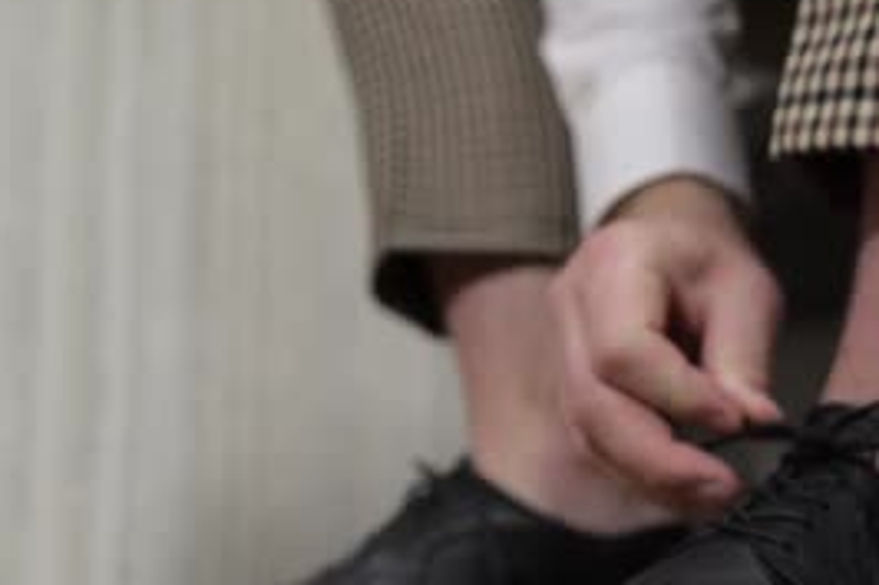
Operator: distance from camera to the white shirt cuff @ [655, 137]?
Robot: 102.3 cm
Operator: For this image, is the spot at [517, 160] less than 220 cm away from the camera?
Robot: Yes
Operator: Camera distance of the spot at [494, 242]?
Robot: 112.1 cm
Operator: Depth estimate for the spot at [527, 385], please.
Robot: 112.9 cm
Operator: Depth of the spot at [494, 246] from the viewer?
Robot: 112.1 cm
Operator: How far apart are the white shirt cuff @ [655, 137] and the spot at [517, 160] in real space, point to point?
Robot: 12.0 cm
